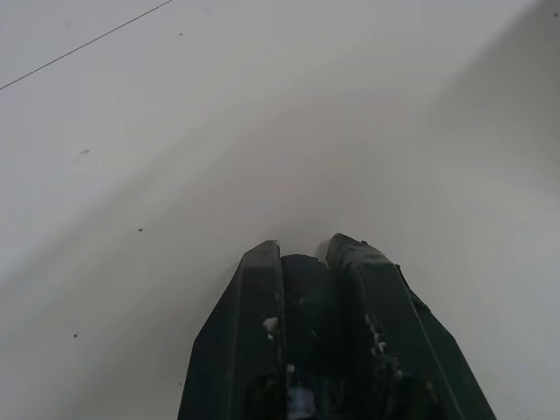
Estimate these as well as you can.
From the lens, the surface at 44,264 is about 10 centimeters away.
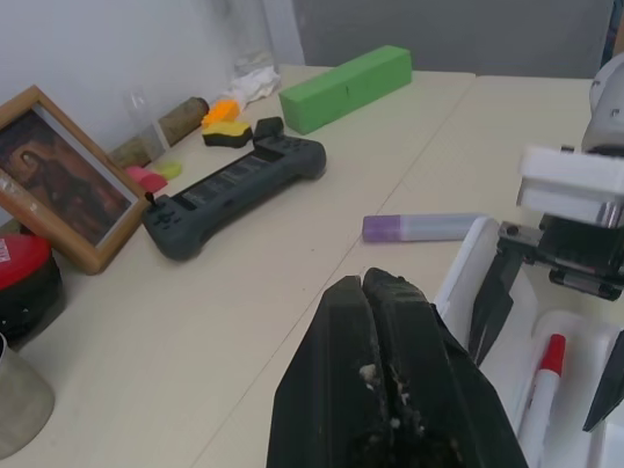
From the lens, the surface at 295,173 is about 51 centimeters away.
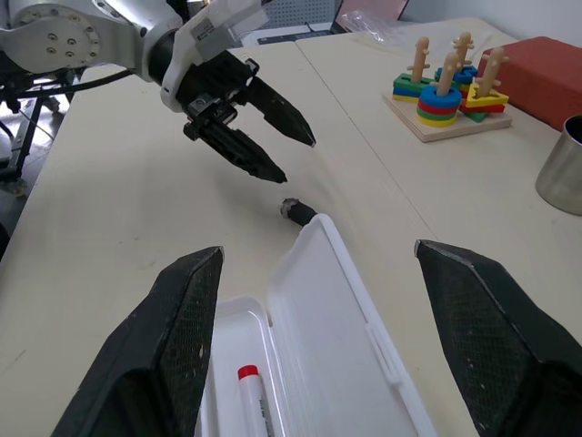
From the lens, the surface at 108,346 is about 6 centimeters away.
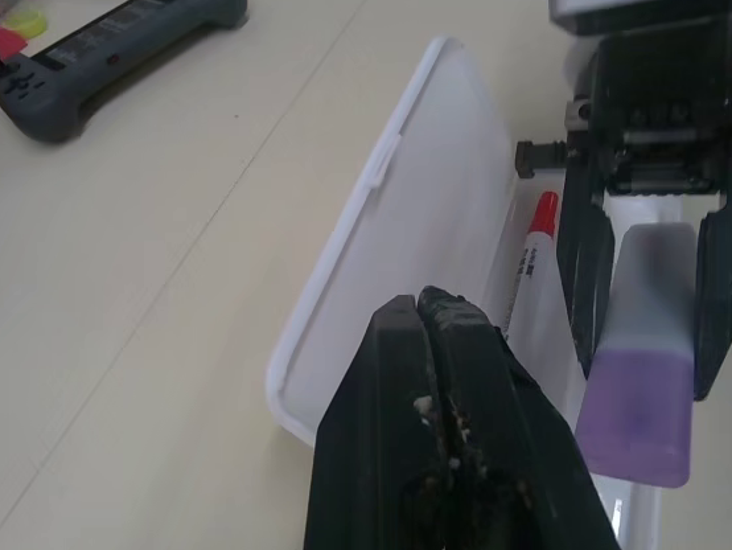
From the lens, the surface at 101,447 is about 25 centimeters away.
